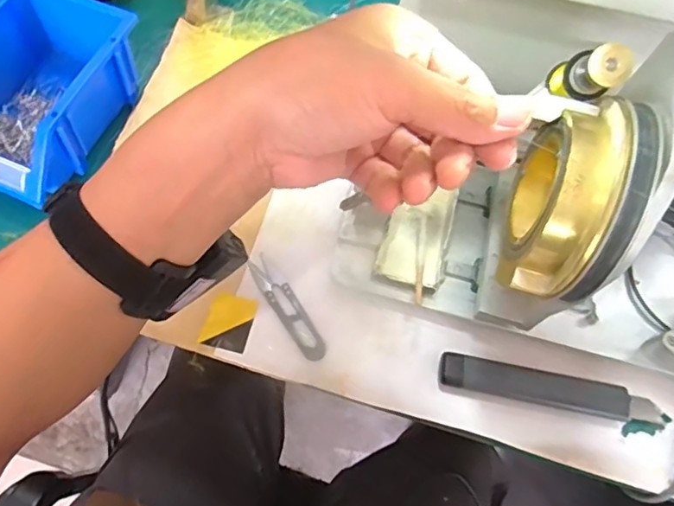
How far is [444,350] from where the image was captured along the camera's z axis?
1.461 feet

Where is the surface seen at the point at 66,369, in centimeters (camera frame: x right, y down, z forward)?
(-14.2, 6.1, 27.2)

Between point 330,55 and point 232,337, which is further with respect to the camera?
point 232,337

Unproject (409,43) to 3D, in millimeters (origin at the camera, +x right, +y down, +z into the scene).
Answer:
(32, -94, 256)

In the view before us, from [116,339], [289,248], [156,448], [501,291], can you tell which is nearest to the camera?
[116,339]

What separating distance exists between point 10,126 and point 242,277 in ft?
0.865

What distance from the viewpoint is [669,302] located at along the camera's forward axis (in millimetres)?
474

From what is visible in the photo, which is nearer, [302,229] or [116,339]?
[116,339]

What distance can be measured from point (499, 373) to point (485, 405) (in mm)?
28

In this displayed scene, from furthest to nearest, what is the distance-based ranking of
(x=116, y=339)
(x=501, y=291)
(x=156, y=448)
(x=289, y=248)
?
(x=156, y=448), (x=289, y=248), (x=501, y=291), (x=116, y=339)

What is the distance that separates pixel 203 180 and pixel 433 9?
0.848 ft

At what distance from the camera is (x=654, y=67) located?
1.109 ft

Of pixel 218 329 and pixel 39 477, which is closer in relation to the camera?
pixel 218 329

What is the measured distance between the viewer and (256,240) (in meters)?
0.472

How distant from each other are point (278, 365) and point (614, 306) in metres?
0.280

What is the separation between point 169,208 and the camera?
24.6 cm

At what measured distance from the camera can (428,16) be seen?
1.370 feet

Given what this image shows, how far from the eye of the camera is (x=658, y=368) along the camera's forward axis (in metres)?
0.446

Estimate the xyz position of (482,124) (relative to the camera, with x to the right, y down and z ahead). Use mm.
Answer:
(62, -55, 246)

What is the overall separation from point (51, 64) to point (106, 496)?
447 mm

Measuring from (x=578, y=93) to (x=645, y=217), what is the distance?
84 mm

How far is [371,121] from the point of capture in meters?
0.230

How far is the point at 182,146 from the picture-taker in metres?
0.235
